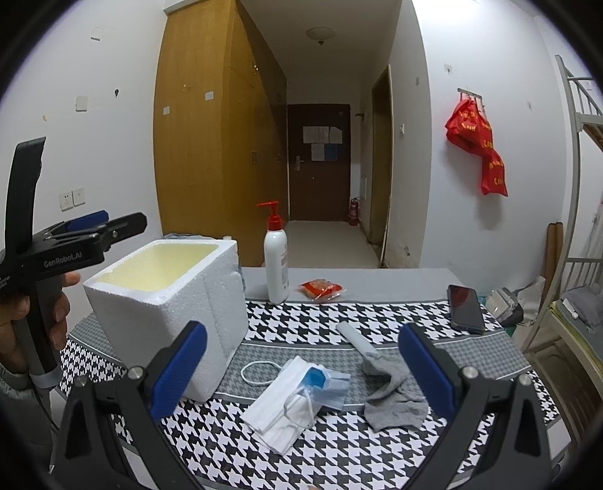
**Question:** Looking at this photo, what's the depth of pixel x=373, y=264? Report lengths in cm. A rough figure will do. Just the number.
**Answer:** 242

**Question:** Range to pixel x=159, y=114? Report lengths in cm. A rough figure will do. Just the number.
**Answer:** 121

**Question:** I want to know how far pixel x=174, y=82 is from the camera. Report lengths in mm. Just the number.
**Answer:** 1111

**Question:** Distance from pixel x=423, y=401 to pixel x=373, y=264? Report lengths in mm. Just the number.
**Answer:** 2278

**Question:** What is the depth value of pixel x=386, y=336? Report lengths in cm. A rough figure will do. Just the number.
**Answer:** 36

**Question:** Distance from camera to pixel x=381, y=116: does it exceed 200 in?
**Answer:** no

